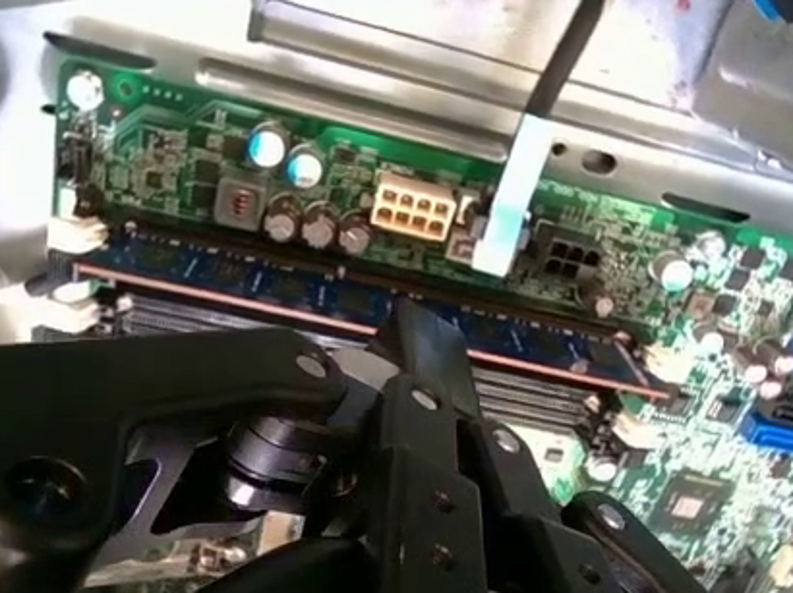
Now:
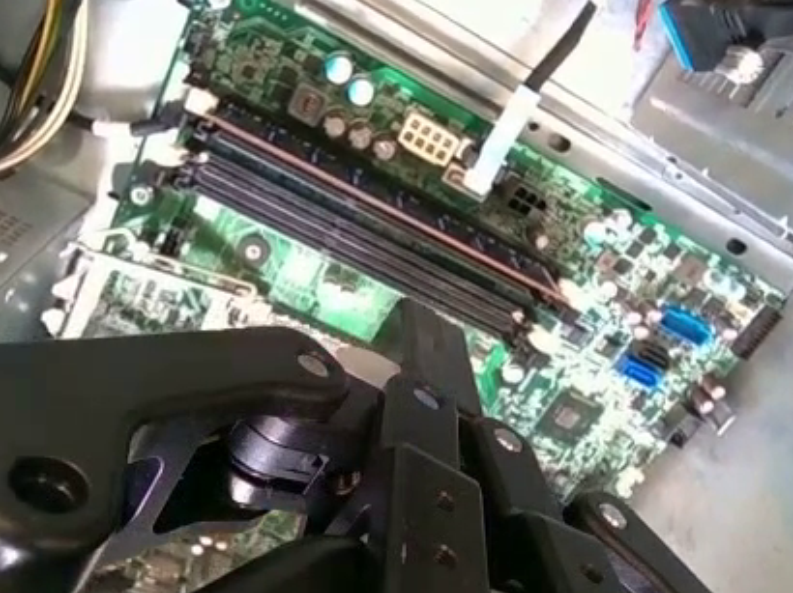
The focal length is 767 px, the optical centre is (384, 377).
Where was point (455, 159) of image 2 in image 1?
[457, 225]
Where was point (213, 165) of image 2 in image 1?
[141, 309]
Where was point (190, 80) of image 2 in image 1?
[79, 211]
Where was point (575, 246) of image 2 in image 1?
[652, 294]
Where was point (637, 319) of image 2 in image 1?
[761, 374]
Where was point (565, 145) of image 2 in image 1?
[608, 163]
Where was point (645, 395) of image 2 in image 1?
[788, 457]
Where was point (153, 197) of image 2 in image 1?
hidden
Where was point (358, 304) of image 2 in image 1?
hidden
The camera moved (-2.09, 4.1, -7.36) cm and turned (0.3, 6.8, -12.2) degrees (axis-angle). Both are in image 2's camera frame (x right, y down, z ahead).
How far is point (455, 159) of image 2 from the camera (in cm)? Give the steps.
Match in image 1: (457, 225)
Lens distortion: small
With the camera's turn undone = (457, 225) rotated by (-0.3, -6.8, 12.2) degrees = (396, 239)
Shift in y = 239 - 159 = 80 px
Pixels from centre = 239 - 377 = -138 px
Depth = (focal length · move down - pixels from centre · move ahead) / shift = (767 · 4.1 - (-138) · (-7.36)) / 80 = (3144.7 - 1015.68) / 80 = 2129.02 / 80 = 26.6 cm
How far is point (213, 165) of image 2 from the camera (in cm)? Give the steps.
Match in image 1: (141, 309)
Lens distortion: small
With the camera's turn undone = (141, 309) rotated by (-0.3, -6.8, 12.2) degrees = (58, 248)
Shift in x = 58 - 213 = -155 px
Pixels from centre = 58 - 384 = -326 px
Depth = (focal length · move right - pixels from centre · move ahead) / shift = (767 · (-2.09) - (-326) · (-7.36)) / (-155) = (-1603.03 - 2399.36) / (-155) = -4002.39 / (-155) = 25.8 cm
